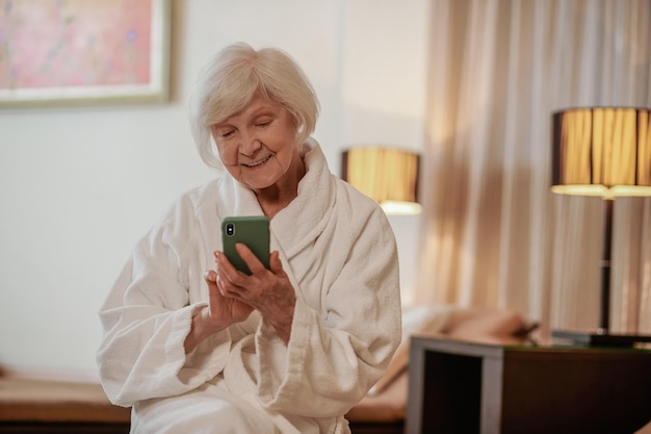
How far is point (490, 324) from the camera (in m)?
3.770
